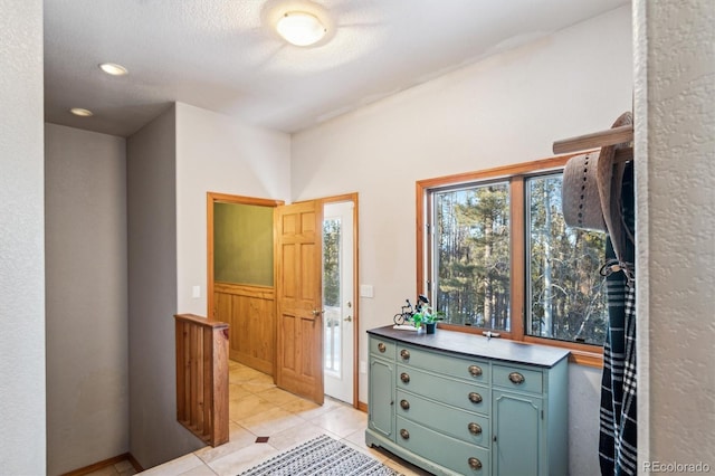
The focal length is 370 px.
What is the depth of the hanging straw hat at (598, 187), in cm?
96.1
